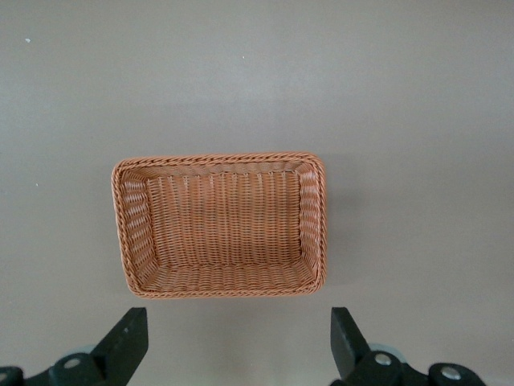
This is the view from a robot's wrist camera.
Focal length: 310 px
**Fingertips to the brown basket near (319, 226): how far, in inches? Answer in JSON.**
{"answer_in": 14.0}

